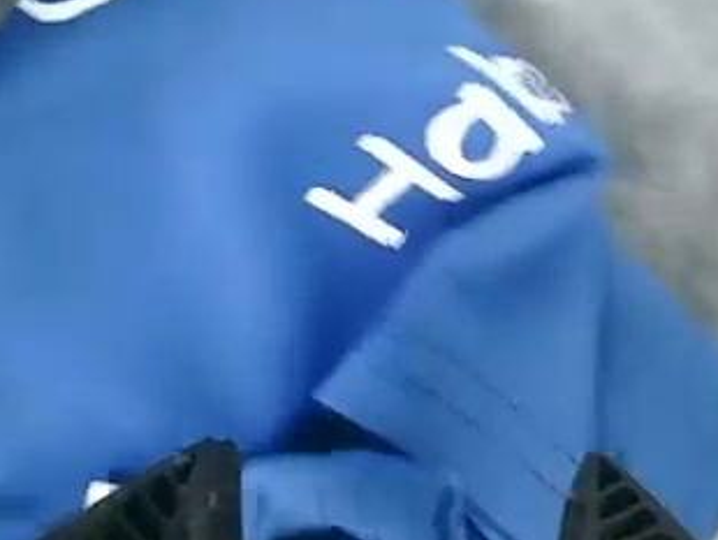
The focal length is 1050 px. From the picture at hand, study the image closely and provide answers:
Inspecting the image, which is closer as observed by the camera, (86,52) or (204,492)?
(204,492)

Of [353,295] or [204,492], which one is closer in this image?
[204,492]

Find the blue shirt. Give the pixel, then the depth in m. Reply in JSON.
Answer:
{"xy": [225, 235], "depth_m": 0.179}

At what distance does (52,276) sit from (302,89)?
0.174ft

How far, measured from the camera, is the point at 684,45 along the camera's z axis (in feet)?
0.671

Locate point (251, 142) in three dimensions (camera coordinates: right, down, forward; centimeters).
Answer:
(-1.8, -2.2, 17.7)

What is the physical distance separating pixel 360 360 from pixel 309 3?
2.42 inches

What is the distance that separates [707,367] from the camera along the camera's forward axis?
209 mm

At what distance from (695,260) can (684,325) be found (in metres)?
0.016

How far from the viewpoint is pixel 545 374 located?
19.0cm

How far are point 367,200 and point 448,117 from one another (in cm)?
2.0

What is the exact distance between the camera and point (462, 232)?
0.186 metres

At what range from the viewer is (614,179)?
20.9 cm

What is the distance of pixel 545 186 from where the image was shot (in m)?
0.188

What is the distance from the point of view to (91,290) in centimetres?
17.7

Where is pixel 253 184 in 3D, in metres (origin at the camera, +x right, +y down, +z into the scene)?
(-0.018, -0.015, 0.179)

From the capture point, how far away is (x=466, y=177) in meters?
0.186
